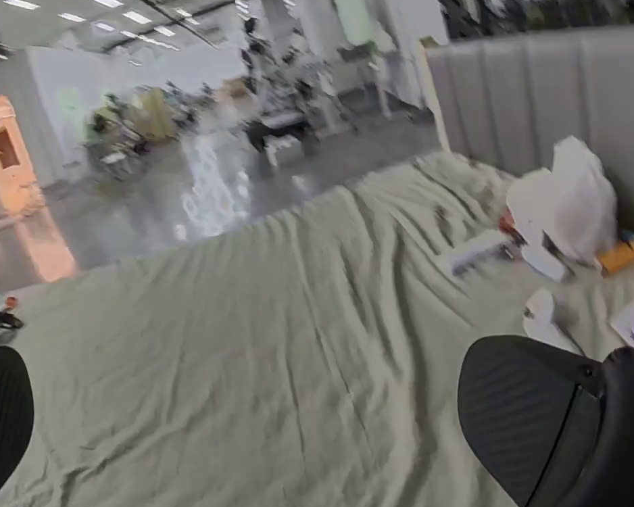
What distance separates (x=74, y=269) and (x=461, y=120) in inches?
114.10

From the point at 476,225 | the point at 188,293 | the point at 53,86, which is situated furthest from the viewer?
the point at 53,86

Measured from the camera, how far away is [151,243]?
2.744 m

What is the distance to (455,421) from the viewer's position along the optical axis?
17.70 inches

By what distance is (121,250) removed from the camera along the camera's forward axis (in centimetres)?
277.0

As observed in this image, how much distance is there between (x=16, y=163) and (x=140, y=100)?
9.217 feet

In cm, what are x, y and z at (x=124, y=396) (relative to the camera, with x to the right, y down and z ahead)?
(-32.8, 27.7, 61.9)

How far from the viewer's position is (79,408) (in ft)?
1.959

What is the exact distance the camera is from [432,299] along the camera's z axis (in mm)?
659

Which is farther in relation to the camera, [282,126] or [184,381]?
[282,126]

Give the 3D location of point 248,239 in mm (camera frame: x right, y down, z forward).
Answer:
(-196, -38, 1096)

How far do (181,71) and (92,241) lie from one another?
502.4 centimetres

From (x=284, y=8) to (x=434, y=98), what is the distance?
21.650 ft

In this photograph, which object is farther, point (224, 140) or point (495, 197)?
point (224, 140)

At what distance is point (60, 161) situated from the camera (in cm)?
582.4

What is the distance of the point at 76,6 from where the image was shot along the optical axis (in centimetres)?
536.3

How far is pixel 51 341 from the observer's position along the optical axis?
2.697 ft

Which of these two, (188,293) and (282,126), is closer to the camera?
(188,293)

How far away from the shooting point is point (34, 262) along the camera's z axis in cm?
305.5

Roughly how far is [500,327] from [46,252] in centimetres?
398.7

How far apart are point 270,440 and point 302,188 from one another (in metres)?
2.456

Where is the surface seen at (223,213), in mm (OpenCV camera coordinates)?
(-714, -293, 2875)

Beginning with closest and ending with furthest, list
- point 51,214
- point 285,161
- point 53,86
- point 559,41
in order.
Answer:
point 559,41, point 285,161, point 51,214, point 53,86
